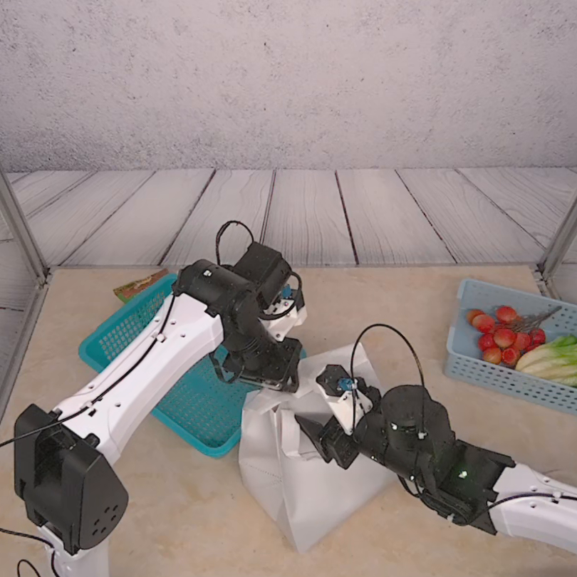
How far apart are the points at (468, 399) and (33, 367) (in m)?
0.85
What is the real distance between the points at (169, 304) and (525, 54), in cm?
77.2
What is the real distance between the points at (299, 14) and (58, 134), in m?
0.50
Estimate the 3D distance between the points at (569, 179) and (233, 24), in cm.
73.4
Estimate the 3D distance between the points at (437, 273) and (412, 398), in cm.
69.0
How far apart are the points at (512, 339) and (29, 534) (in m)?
0.89
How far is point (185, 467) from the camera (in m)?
0.93
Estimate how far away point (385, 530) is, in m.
0.86
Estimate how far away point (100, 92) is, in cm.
96.0
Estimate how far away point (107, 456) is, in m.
0.48
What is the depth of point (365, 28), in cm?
87.9
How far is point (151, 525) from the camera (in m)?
0.87
